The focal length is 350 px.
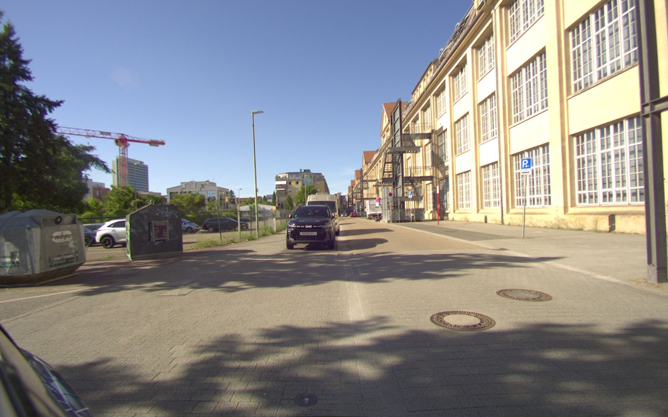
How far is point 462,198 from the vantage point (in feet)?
114

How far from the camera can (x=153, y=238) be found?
11656 mm

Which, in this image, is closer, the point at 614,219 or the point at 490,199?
the point at 614,219

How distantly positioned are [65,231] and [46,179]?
43198mm

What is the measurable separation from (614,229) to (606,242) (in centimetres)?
447

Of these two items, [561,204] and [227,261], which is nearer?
[227,261]

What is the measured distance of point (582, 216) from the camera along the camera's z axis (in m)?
16.4

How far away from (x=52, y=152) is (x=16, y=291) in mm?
39659

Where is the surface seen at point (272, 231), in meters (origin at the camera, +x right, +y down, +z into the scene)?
(-3.59, 1.54, 22.19)

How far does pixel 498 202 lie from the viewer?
27.1m

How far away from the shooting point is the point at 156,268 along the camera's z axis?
9.28 metres

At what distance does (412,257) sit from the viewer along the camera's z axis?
966cm

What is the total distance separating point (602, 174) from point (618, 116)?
2.65m

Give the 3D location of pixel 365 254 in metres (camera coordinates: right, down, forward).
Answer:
(1.19, 1.46, 11.14)

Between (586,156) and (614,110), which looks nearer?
(614,110)

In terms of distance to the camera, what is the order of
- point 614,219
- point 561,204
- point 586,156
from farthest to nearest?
point 561,204 > point 586,156 > point 614,219

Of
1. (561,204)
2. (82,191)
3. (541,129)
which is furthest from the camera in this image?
(82,191)

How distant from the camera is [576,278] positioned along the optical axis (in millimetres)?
6648

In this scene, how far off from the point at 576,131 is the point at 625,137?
115 inches

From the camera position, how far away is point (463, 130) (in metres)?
33.7

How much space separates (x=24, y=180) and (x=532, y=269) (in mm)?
44155

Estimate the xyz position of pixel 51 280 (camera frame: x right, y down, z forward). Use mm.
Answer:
(-6323, 1626, 7917)

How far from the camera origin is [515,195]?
2348 cm
